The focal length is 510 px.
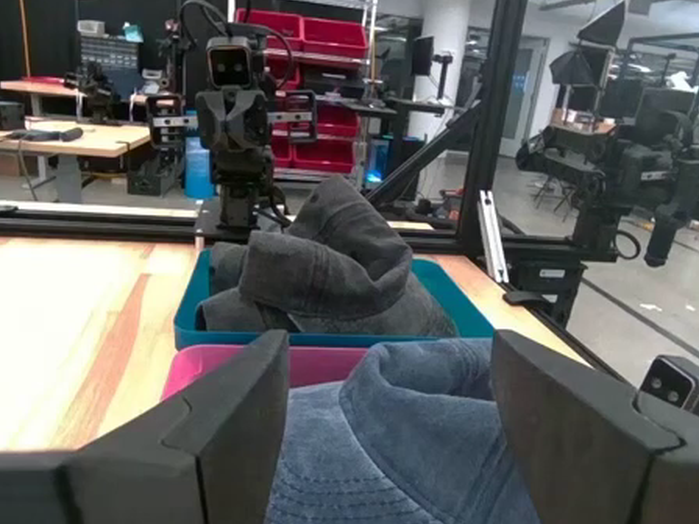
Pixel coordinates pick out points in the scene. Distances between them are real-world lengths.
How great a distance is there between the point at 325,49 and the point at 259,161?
3145mm

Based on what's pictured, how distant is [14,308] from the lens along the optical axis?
503 millimetres

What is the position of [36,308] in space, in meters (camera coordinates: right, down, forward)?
(-0.319, 0.047, 0.509)

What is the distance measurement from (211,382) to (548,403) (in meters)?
0.054

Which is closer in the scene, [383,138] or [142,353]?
[142,353]

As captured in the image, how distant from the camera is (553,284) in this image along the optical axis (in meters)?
0.873

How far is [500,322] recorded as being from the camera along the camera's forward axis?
24.03 inches

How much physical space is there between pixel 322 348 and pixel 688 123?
2.214ft

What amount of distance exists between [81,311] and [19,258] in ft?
0.574

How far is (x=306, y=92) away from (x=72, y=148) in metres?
1.533

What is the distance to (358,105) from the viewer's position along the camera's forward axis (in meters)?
3.423

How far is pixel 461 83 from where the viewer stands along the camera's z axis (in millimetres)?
3676

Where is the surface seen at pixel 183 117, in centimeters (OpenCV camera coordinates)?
(-18.7, -16.3, 56.9)

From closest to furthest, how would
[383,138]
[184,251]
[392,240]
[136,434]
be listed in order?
[136,434]
[392,240]
[184,251]
[383,138]

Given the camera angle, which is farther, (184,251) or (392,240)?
(184,251)

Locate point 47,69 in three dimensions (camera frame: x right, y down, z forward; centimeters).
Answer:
(-220.4, -140.7, 366.0)

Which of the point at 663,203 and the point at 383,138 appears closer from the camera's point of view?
the point at 663,203

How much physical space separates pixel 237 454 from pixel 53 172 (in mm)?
2870

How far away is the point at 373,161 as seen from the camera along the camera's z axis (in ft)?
11.689

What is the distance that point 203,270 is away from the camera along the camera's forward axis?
48.4 cm

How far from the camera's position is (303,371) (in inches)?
14.45

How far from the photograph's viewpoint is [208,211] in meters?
0.801

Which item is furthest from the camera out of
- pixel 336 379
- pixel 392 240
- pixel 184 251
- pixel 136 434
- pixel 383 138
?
pixel 383 138
